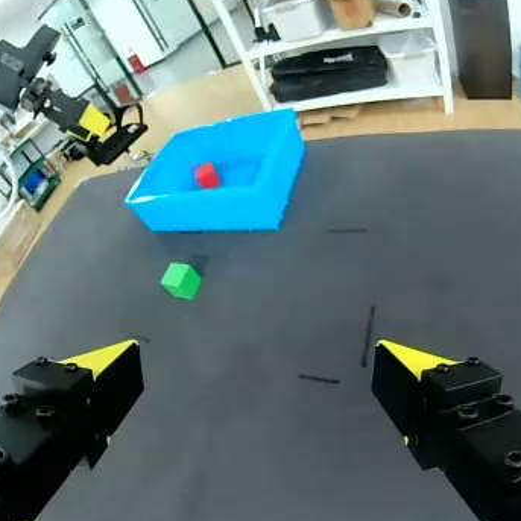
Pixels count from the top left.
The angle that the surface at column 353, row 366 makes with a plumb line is 90 deg.
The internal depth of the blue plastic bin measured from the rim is 70 mm.
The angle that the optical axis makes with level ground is 46 deg.
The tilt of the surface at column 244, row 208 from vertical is 3 deg.
